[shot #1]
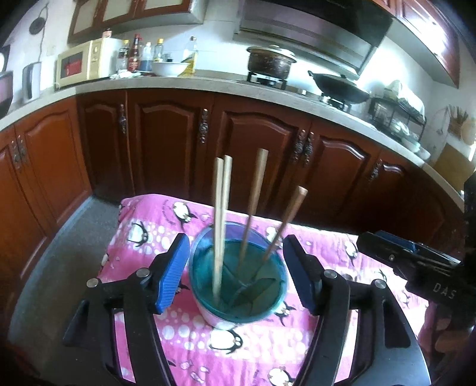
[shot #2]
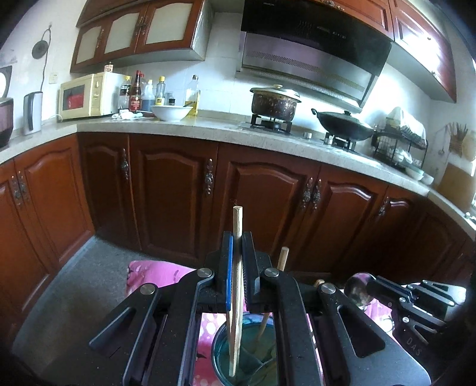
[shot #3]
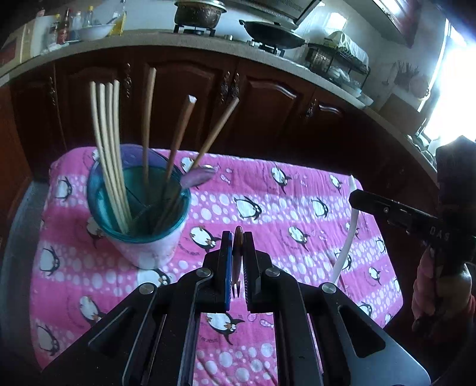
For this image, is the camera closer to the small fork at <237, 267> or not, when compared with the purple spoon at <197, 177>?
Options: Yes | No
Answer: Yes
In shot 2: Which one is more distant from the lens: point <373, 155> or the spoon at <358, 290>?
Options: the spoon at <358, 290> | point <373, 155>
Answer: point <373, 155>
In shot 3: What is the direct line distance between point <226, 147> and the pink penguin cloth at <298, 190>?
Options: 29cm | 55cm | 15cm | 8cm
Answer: 55cm
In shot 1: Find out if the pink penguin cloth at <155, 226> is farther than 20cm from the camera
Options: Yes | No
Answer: Yes
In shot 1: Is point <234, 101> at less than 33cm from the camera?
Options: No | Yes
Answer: No
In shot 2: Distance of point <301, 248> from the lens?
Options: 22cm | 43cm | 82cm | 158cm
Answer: 82cm
